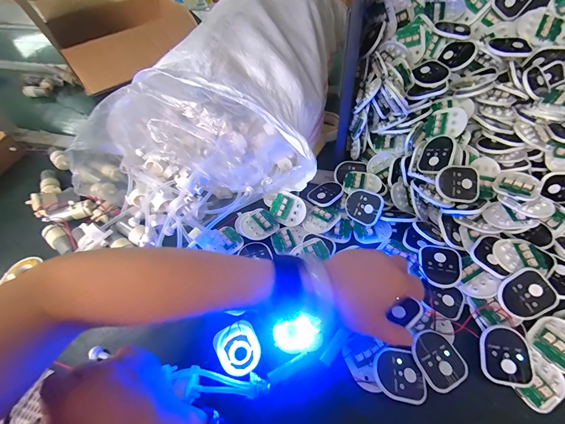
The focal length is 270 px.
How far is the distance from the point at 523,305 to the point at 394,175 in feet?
0.746

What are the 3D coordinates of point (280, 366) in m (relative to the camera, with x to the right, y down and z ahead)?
(-0.002, 0.174, 0.310)

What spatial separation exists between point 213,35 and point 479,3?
1.376ft

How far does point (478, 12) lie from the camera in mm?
432

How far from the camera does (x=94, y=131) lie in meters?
0.366

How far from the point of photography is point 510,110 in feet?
1.329

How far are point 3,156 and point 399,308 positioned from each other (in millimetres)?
716

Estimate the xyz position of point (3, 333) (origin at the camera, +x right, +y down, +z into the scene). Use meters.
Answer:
(-0.188, 0.082, 0.185)

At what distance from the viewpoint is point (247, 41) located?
45.5 centimetres

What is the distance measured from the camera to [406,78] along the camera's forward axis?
16.97 inches

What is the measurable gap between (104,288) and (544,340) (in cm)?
45.6

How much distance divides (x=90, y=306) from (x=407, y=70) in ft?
1.622

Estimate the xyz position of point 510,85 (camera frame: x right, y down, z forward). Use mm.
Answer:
(340, -188, 408)

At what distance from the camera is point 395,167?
43.6 cm

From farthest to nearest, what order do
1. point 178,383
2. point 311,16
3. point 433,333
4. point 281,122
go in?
1. point 311,16
2. point 281,122
3. point 433,333
4. point 178,383

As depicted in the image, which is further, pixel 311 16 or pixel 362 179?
pixel 311 16

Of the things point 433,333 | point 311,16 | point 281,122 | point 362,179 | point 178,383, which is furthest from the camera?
point 311,16

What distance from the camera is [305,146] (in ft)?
1.308

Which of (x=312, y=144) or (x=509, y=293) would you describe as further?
(x=312, y=144)

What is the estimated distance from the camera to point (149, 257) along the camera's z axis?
9.10 inches

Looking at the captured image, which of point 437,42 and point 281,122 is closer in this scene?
point 281,122

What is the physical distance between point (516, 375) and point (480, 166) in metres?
0.259

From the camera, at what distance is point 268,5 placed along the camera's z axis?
52.0cm
